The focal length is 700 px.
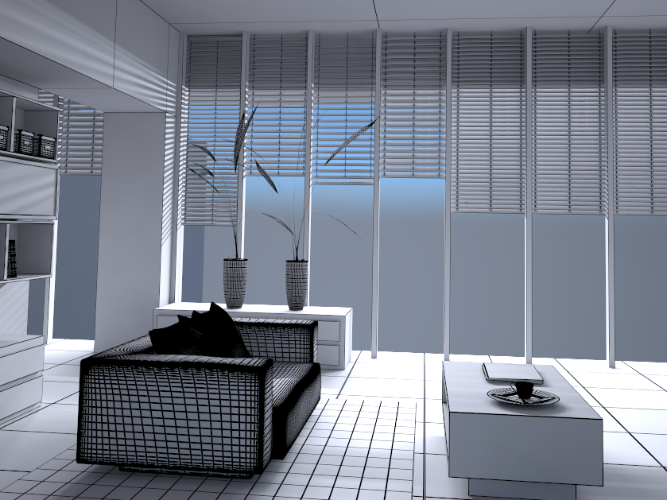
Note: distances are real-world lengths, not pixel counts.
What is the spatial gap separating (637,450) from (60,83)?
4538 millimetres

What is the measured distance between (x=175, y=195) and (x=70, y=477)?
3.68 metres

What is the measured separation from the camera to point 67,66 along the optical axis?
182 inches

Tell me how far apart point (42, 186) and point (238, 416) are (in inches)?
105

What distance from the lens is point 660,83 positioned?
641 cm

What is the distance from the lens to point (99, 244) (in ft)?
21.5

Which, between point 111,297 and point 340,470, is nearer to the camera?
point 340,470

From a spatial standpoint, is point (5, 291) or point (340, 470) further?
point (5, 291)

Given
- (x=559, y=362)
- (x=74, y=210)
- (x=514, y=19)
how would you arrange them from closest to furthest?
(x=514, y=19) → (x=559, y=362) → (x=74, y=210)

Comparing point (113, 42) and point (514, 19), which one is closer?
point (113, 42)

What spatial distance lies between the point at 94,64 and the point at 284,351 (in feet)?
8.10

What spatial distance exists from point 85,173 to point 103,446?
13.9ft

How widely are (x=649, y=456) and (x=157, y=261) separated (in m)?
4.33

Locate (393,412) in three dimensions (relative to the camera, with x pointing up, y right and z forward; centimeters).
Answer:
(-104, 38, 462)

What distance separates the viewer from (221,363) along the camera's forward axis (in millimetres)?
3287

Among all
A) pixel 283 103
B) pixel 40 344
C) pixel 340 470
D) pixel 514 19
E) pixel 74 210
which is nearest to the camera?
pixel 340 470

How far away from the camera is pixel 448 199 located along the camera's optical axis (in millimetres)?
6377

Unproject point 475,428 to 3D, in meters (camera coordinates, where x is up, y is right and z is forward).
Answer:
(-0.77, 0.62, 3.14)

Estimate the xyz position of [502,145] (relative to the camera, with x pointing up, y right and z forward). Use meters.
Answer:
(0.98, 1.57, 6.44)

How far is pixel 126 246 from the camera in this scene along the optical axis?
6.50 m

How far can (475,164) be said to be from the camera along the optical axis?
6.45 metres

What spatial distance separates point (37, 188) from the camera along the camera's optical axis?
4.92 meters

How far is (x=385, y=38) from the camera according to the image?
6526mm
